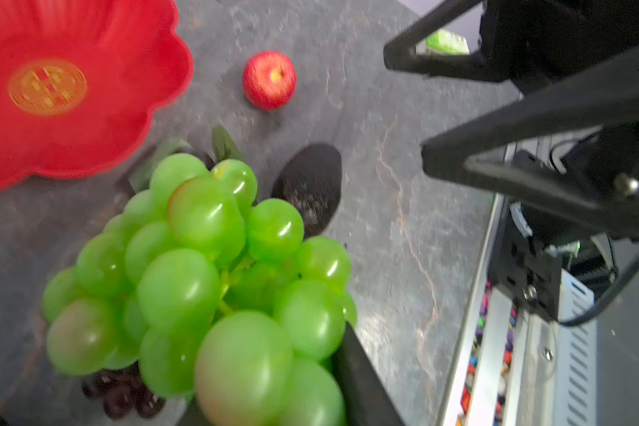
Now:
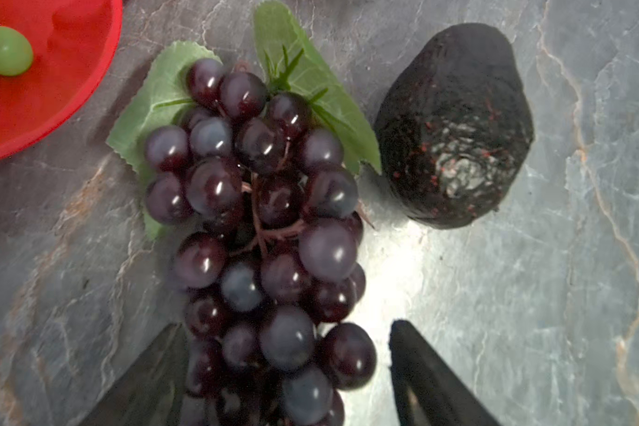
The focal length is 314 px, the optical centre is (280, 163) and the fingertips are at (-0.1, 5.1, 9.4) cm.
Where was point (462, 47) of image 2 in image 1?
[312, 153]
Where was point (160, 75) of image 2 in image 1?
[161, 152]
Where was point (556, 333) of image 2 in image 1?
[378, 322]
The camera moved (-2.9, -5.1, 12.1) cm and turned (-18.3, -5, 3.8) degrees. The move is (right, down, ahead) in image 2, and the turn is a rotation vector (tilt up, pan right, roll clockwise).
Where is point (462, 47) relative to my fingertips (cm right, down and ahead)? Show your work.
Match in image 1: (312, 153)
Lens distortion: small
Corrected for the turn = (312, 153) rotated by (18.3, 5, -3.8) degrees = (339, 44)
Shift in x = 339 − 462 = -123 px
Pixels from centre = 339 − 280 = 59 px
Depth = (focal length × move right − pixels from centre × move ahead) ÷ shift = (314 × (-2.9) − 59 × 12.1) ÷ (-123) = (-910.6 − 713.9) ÷ (-123) = -1624.5 ÷ (-123) = 13.2 cm
Right of the camera ≈ 7.7 cm
Down from the camera ≈ -4.6 cm
From the fingertips = (right, down, depth) − fingertips = (7.7, -4.6, 13.2) − (-0.1, 5.1, 9.4) = (7.8, -9.7, 3.8) cm
If I closed now, would that point be between the fingertips? no
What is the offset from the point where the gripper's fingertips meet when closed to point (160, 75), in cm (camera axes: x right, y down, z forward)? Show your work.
Match in image 1: (161, 152)
Lens distortion: small
Corrected for the turn = (161, 152) rotated by (18.3, 5, -3.8) degrees = (182, 56)
Shift in x = 182 − 160 = 22 px
Pixels from centre = 182 − 280 = -98 px
Depth = (focal length × move right − pixels from centre × move ahead) ÷ shift = (314 × (-2.9) − (-98) × 12.1) ÷ 22 = (-910.6 − (-1185.8)) ÷ 22 = 275.2 ÷ 22 = 12.5 cm
Right of the camera ≈ -4.8 cm
Down from the camera ≈ -3.2 cm
From the fingertips = (right, down, depth) − fingertips = (-4.8, -3.2, 12.5) − (-0.1, 5.1, 9.4) = (-4.7, -8.3, 3.1) cm
If I closed now, would that point be between the fingertips? no
